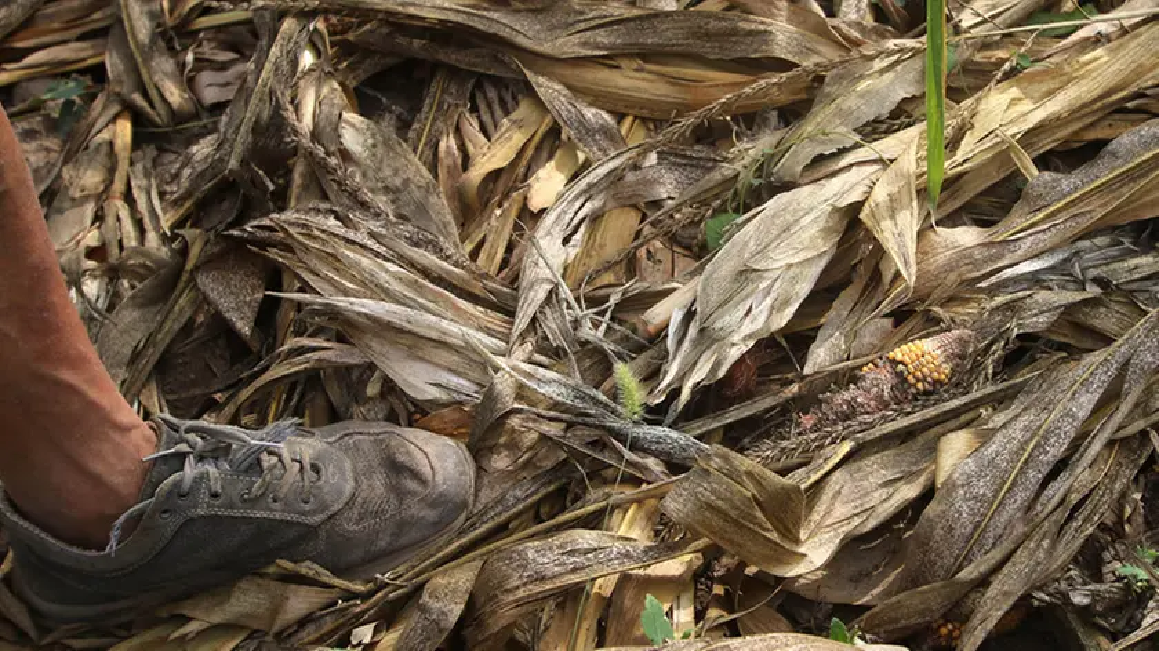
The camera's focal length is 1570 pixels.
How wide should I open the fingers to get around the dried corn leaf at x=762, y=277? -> 2.4 in
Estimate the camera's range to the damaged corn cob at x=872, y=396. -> 38.3 in
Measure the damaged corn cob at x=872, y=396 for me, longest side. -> 6.0 in
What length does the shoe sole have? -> 10.9 in
